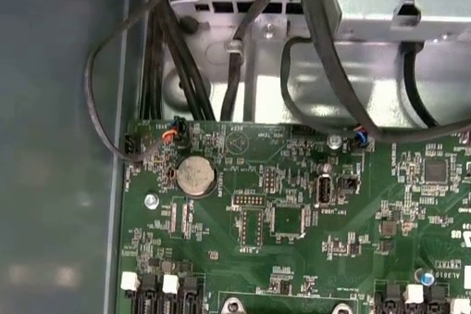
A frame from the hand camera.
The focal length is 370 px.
Based on this photo, what's the distance between the green motherboard at column 289, row 220 and the chip at column 434, row 169? Roughly is fine. Tell me briefly.
Answer: Somewhere around 3 in.
The green motherboard is how far from the camera? Roughly is fine. Tell me briefly.
Answer: Close to 7 in.
